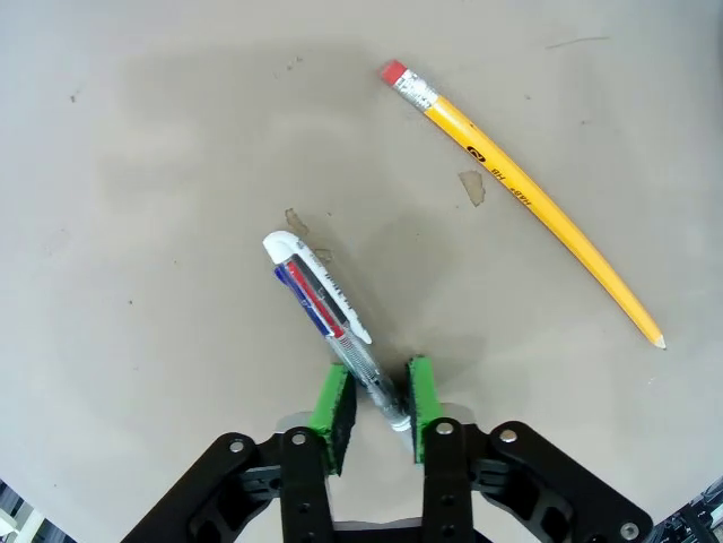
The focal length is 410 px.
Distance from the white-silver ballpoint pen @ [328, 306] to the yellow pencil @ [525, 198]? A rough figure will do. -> approximately 7 cm
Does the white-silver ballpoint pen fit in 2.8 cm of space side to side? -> yes
